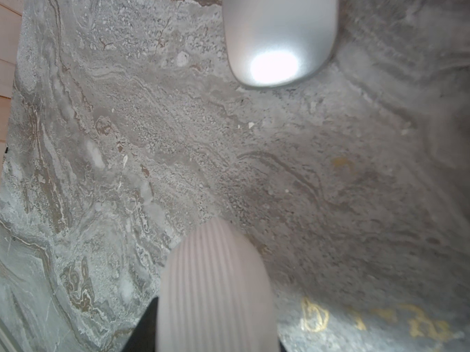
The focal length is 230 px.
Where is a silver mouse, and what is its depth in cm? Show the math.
Location: (279, 6)
Opposite edges: (224, 29), (337, 29)
Size in pixels = 337 − 224 = 113 px
Physical size ≈ 5.7 cm
Distance = focal length × physical size ÷ size in pixels = 230 × 5.7 ÷ 113 = 11.6 cm
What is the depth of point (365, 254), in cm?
11.2
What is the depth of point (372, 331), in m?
0.110
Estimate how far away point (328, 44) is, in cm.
11.4
